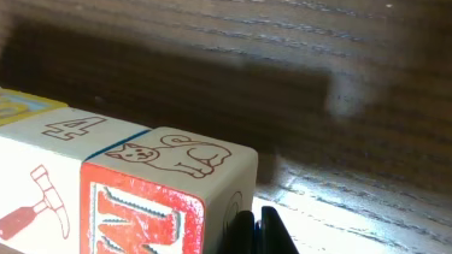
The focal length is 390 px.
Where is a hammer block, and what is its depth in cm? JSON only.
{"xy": [39, 148], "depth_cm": 9.3}
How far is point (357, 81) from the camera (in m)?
0.103
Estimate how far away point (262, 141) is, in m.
0.116
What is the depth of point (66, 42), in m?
0.137
